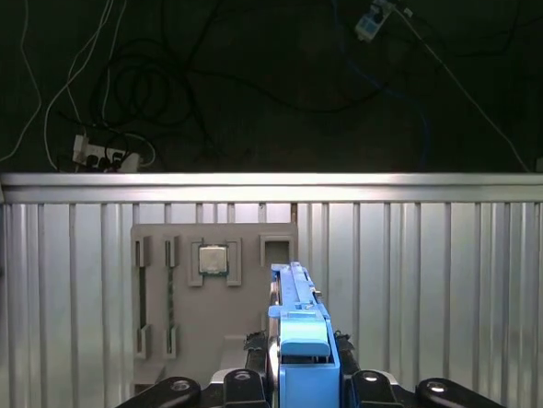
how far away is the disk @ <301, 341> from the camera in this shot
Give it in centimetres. 12.6
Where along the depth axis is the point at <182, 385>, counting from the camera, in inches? 4.1
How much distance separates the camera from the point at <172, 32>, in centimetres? 126.9
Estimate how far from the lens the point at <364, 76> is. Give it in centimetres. 128.9
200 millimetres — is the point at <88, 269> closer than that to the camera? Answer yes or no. No
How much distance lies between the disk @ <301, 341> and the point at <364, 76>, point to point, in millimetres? 1304
